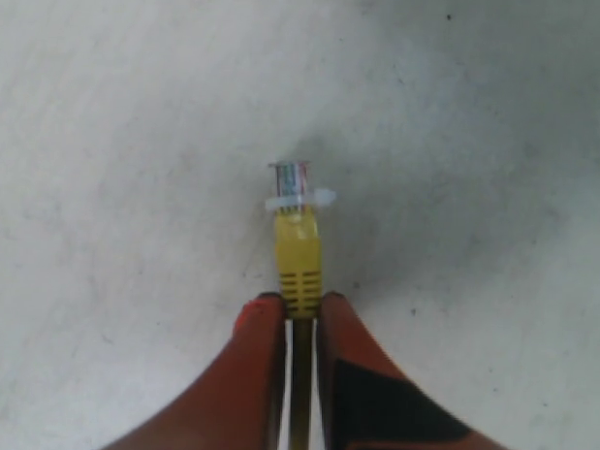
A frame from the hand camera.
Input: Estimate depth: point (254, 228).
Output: About 14.0 centimeters
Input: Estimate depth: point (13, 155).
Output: About 13.7 centimeters
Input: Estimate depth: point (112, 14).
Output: About 13.7 centimeters
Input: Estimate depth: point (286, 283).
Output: About 11.4 centimeters
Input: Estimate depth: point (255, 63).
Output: About 13.9 centimeters
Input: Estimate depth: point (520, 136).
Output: About 14.3 centimeters
